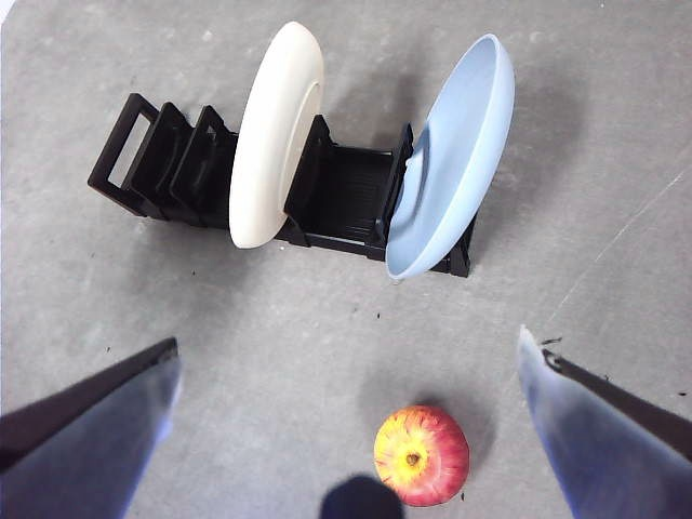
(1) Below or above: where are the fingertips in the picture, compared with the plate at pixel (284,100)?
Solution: below
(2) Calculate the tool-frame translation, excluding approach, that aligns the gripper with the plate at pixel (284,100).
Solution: left 2.0 in / up 2.0 in
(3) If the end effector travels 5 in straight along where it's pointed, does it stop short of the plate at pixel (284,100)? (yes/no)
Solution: yes
